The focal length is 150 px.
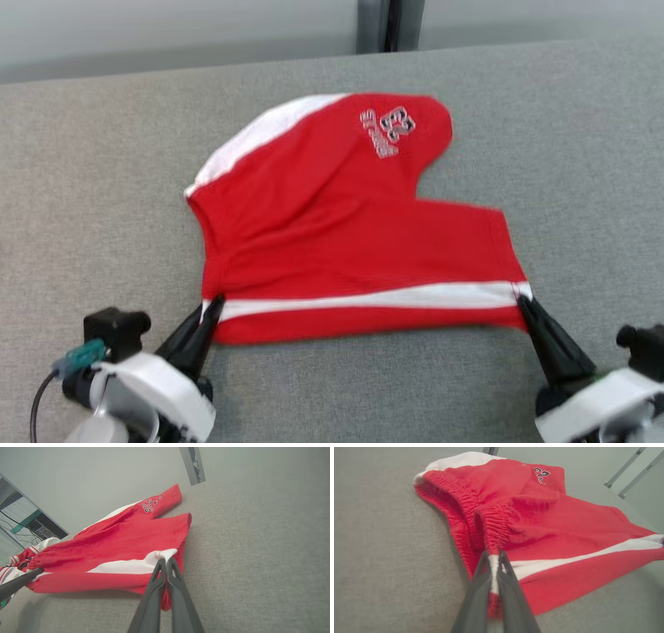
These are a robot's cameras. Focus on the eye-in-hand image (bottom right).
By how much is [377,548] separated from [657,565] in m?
0.491

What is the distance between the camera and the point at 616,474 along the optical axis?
1087mm

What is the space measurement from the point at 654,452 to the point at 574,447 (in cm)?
63.3

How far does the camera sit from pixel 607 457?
0.909 m

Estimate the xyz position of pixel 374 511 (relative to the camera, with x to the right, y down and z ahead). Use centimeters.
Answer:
(-12.6, -2.9, 14.7)

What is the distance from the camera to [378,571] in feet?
0.379

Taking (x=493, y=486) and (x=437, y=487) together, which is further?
(x=493, y=486)

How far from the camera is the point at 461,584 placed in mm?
133

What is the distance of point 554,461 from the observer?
79.5 cm

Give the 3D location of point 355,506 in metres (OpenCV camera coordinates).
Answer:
(-0.145, -0.034, 0.143)

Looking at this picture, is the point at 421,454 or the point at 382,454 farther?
the point at 421,454

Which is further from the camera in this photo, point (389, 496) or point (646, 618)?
point (646, 618)

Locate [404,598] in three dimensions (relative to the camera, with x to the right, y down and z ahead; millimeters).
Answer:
(-73, 46, 111)

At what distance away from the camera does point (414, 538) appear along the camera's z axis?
143 mm

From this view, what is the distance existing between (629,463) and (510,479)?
1.296 metres

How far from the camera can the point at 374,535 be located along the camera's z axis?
132 millimetres

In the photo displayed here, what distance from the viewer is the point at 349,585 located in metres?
0.103

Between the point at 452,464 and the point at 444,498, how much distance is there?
0.081 metres

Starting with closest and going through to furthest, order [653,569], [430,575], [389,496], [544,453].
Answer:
[430,575] → [389,496] → [653,569] → [544,453]

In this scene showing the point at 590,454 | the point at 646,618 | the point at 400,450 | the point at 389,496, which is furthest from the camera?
the point at 590,454

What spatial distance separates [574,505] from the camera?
26.4 cm

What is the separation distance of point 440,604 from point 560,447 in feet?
2.878

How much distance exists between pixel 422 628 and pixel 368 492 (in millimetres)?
159
